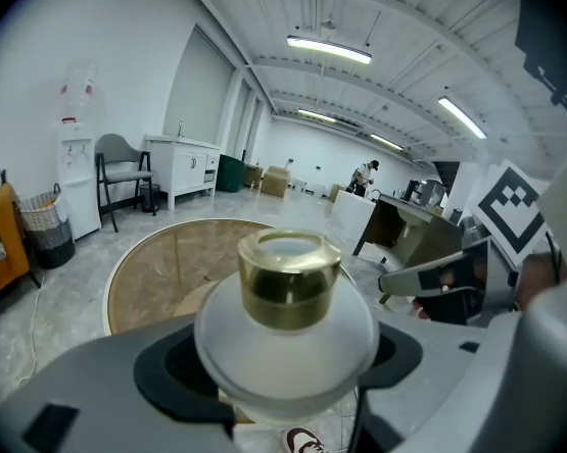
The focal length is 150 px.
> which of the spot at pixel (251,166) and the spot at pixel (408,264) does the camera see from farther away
The spot at pixel (251,166).
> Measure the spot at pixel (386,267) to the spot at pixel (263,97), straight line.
5.34 m.
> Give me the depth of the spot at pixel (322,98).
3.72 m.
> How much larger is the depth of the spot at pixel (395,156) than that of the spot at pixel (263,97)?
1.02 m.
